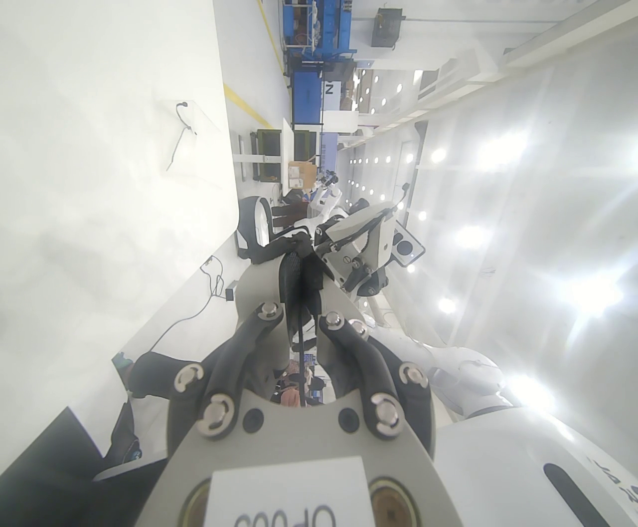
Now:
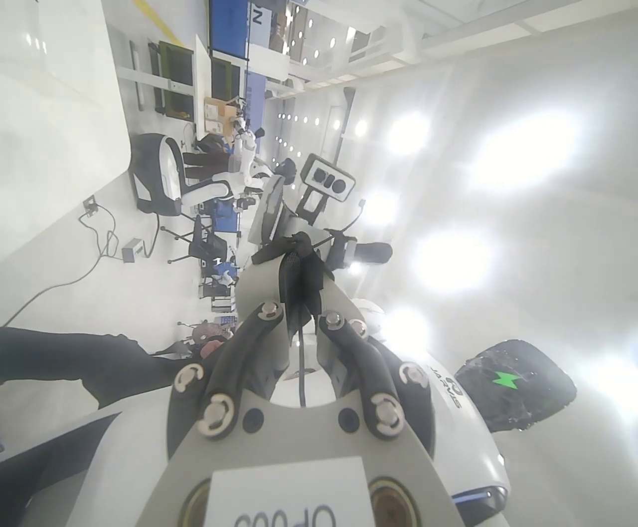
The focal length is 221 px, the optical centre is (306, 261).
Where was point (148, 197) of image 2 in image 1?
[245, 246]
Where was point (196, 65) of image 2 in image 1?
[283, 139]
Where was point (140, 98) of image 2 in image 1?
[243, 172]
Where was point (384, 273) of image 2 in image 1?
[488, 313]
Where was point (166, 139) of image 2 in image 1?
[260, 199]
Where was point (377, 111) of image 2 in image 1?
[455, 136]
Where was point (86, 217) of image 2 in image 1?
[204, 265]
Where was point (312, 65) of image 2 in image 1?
[380, 112]
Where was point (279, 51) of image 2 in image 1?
[348, 109]
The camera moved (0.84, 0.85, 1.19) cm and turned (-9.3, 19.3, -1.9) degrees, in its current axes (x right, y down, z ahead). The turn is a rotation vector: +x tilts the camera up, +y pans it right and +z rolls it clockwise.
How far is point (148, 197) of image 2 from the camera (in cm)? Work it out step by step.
In image 1: (245, 246)
Lens distortion: small
Without the rotation = (245, 246) rotated by (9.3, -19.3, 1.9) degrees = (151, 199)
Parallax in x = 151 − 148 = 3 px, too small to triangulate
Depth ≈ 198.8 cm
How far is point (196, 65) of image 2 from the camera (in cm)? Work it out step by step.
In image 1: (283, 139)
Lens distortion: small
Without the rotation = (283, 139) rotated by (9.3, -19.3, 1.9) degrees = (199, 68)
Parallax in x = 199 − 196 = 3 px, too small to triangulate
Depth ≈ 138.4 cm
